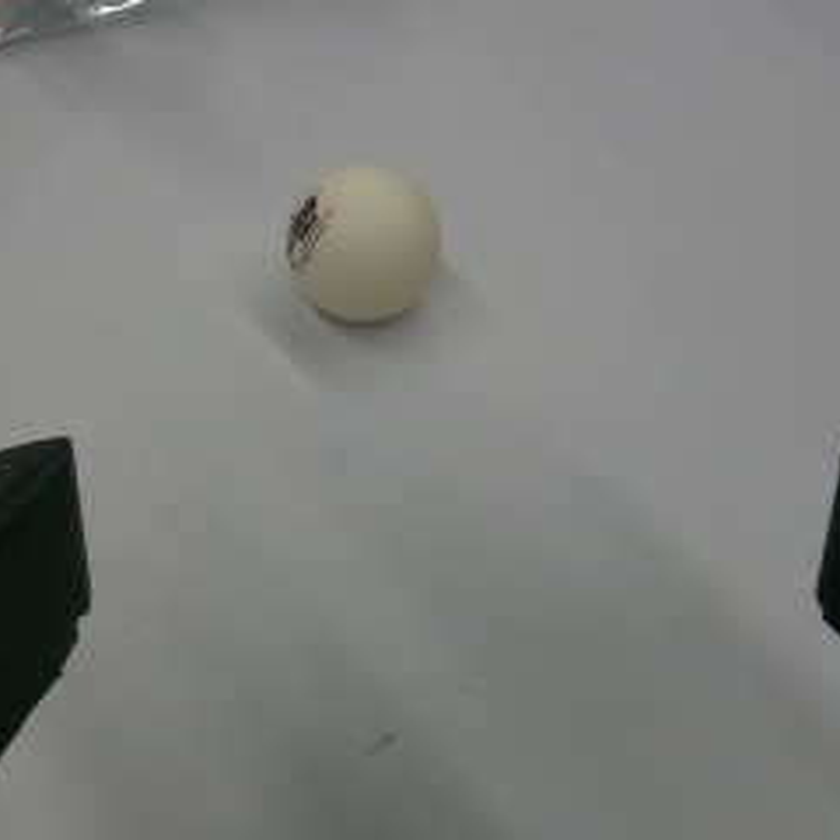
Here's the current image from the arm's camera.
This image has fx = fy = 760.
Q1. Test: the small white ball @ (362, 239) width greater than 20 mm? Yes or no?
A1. yes

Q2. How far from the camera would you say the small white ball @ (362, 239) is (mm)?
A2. ~178 mm

